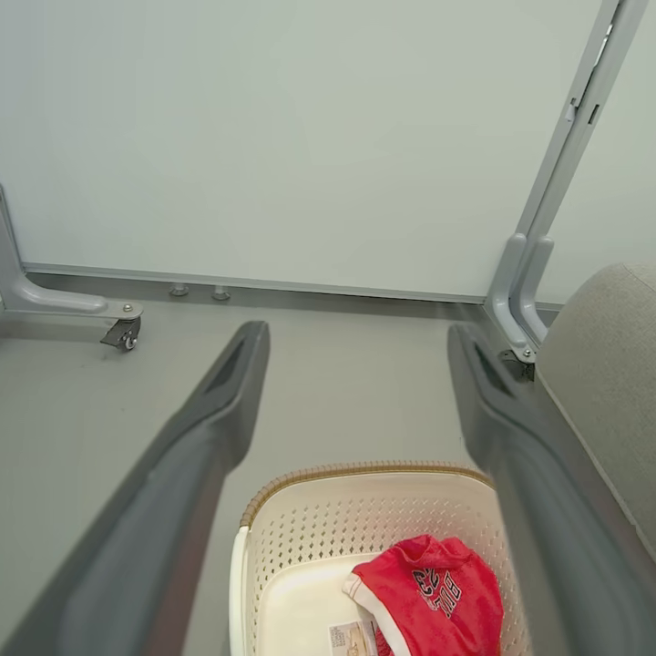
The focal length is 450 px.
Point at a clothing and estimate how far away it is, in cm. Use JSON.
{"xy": [423, 586], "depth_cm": 47.6}
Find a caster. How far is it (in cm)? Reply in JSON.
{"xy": [119, 338], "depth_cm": 75.0}
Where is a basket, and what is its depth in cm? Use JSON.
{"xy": [330, 516], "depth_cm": 49.8}
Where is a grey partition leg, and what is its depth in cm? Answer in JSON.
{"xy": [26, 297], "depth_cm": 70.7}
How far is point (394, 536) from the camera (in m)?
0.534
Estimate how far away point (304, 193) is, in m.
0.814
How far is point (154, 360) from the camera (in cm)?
78.1
